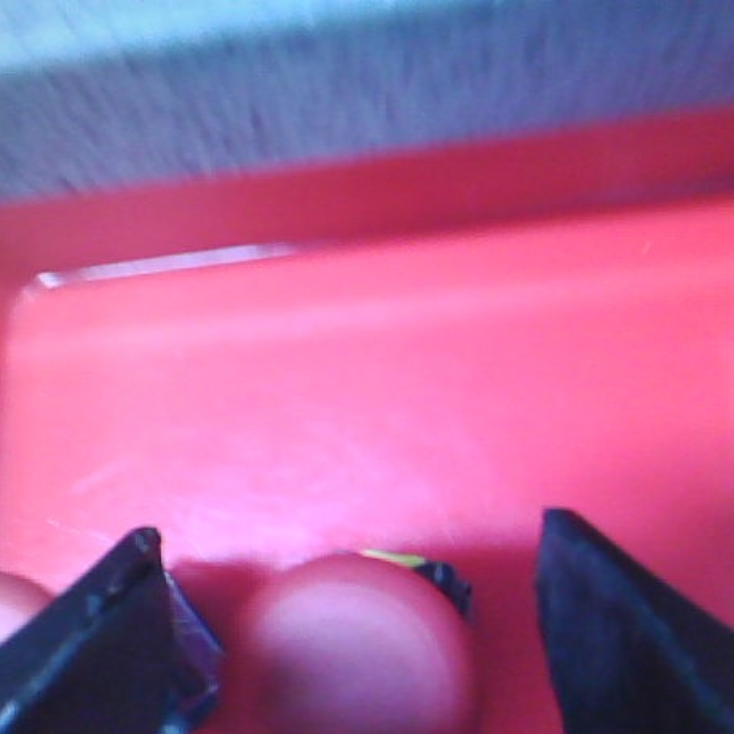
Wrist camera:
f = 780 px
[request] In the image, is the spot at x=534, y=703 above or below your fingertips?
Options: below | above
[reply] below
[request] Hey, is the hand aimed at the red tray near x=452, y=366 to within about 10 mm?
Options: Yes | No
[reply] No
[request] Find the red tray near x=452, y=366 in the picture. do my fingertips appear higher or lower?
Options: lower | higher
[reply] lower
